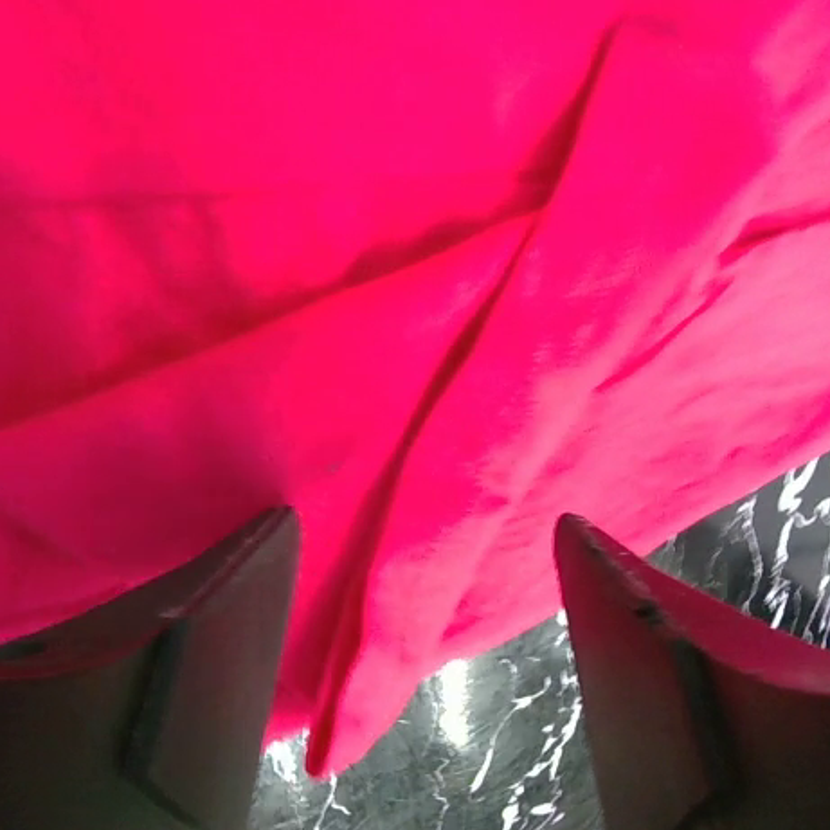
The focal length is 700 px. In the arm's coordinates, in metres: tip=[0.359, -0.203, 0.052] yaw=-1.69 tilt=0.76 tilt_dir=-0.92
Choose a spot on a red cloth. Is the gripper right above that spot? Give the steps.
Red cloth: at (434, 278)
Spot straight below the gripper: (389, 503)
Offset right in the picture ~ 0.013 m
Offset up in the picture ~ 0.050 m
Picture right, in the arm's axes = (cos(yaw), sin(yaw)) = (cos(-1.69), sin(-1.69)) = (-0.119, -0.993)
Picture up, in the arm's axes = (-sin(yaw), cos(yaw)) = (0.993, -0.119)
Move = offset right * picture right + offset up * picture up = 0.013 * (-0.119, -0.993) + 0.050 * (0.993, -0.119) = (0.048, -0.019) m
Goal = tip + move = (0.359, -0.203) + (0.048, -0.019) = (0.407, -0.222) m
Distance to move = sqrt(0.048**2 + (-0.019)**2) = 0.052 m
Lined up (within 0.02 m)? 0.052 >= 0.02, so no
